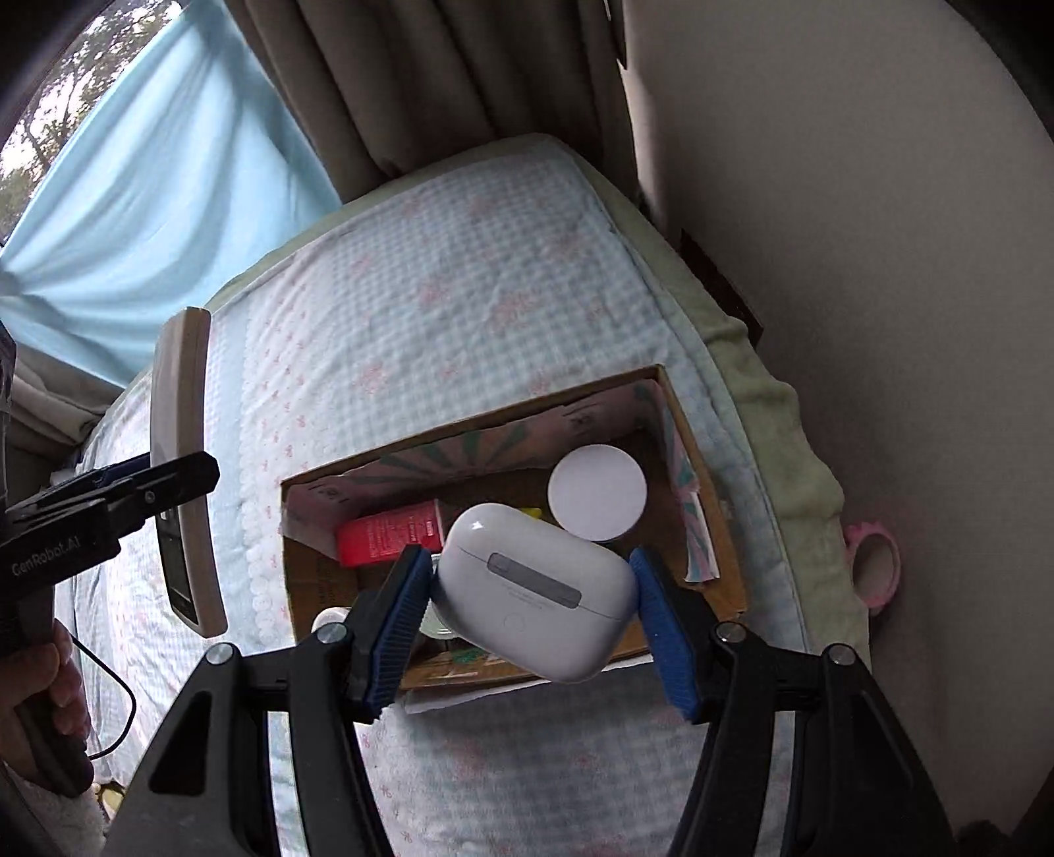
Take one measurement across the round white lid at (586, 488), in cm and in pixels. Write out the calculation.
Physical span ≈ 6.9 cm
Edge pixels: (550, 476), (644, 508)
Apparent span = √((644 − 550)² + (508 − 476)²) = 99 px
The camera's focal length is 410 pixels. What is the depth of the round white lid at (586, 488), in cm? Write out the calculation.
Depth = focal length × physical span ÷ apparent span = 410 × 6.9 ÷ 99 = 28.6 cm
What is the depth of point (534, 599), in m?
0.098
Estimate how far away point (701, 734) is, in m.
0.239
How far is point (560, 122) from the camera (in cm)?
55.7
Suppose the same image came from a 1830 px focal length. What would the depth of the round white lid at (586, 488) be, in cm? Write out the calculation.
Depth = focal length × physical span ÷ apparent span = 1830 × 6.9 ÷ 99 = 127.5 cm
